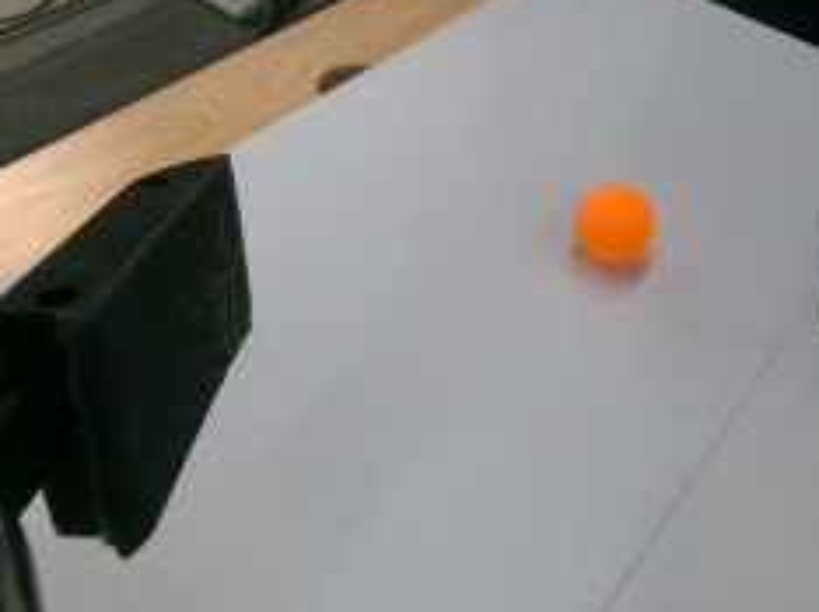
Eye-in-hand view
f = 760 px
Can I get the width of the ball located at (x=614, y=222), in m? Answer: The ball located at (x=614, y=222): about 0.04m.
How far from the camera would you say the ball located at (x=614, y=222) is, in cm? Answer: Roughly 37cm from the viewpoint.
